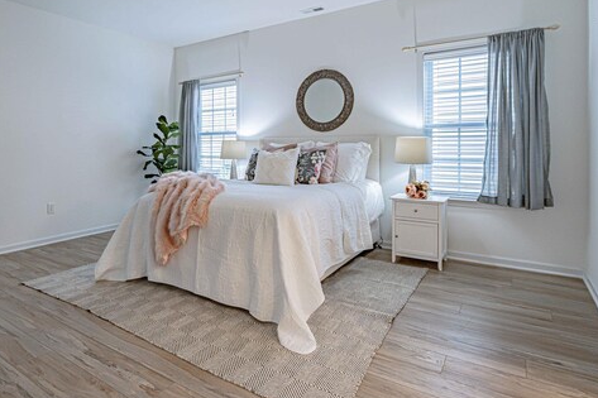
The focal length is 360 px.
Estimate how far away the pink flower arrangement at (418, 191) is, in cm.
347.3
